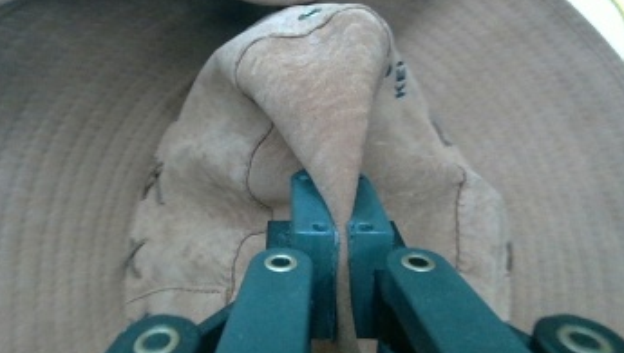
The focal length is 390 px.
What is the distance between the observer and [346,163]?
3.70 inches

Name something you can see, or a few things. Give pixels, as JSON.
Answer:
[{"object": "hat", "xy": [444, 96]}]

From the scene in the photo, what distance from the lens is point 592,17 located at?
375mm

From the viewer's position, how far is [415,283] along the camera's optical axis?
69 millimetres

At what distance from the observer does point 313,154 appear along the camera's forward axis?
9.5 cm

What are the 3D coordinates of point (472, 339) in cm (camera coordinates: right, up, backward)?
(2.3, -2.3, -5.6)

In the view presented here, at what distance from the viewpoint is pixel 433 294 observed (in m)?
0.067

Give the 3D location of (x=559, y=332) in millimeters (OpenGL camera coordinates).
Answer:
(37, -23, -60)

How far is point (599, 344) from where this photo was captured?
0.058 meters

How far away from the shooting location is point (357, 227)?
0.283ft

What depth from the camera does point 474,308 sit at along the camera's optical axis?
0.207 ft
